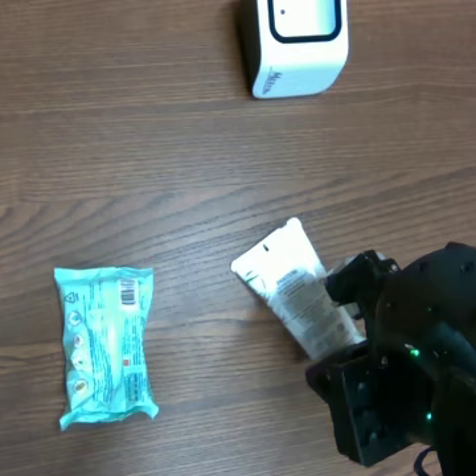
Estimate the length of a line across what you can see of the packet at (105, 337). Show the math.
Physical size ≈ 12.6 cm
Edges: (103, 268), (109, 420)
Size in pixels = √((109 − 103)² + (420 − 268)²) = 152 px
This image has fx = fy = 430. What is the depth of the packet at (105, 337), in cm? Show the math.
Distance from the camera = focal length × physical size ÷ size in pixels = 430 × 12.6 ÷ 152 = 35.6 cm
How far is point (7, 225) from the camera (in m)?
0.38
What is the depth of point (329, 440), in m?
0.40
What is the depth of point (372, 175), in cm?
45.6
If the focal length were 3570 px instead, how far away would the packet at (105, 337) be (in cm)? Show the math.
Distance from the camera = focal length × physical size ÷ size in pixels = 3570 × 12.6 ÷ 152 = 295.9 cm
